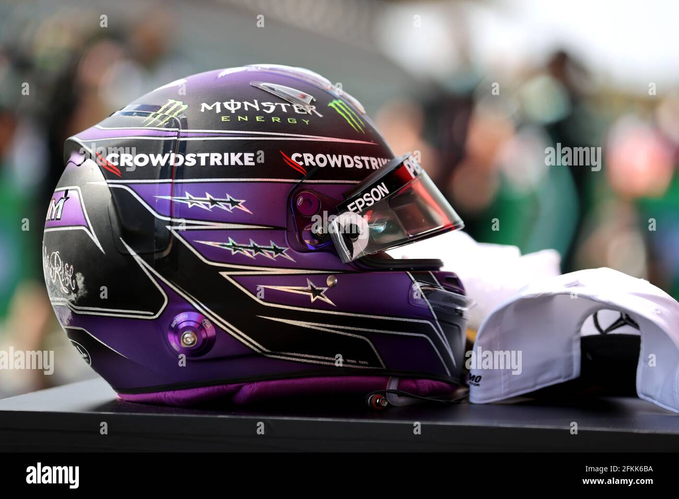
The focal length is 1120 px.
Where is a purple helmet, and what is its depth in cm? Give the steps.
Pixel: (250, 245)
Edges: (49, 204), (464, 296)
Size in the image = √((464 − 49)² + (296 − 204)²) = 425 px
Real size ≈ 32.9 cm
Depth = focal length × real size ÷ size in the image = 1120 × 32.9 ÷ 425 = 86.7 cm
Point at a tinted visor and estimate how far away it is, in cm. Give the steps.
Pixel: (390, 212)
Edges: (332, 235), (439, 191)
Size in the image = √((439 − 332)² + (235 − 191)²) = 116 px
Real size ≈ 9.1 cm
Depth = focal length × real size ÷ size in the image = 1120 × 9.1 ÷ 116 = 87.9 cm
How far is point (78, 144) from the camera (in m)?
0.908
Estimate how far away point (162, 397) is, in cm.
88.3
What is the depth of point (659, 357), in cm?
84.7
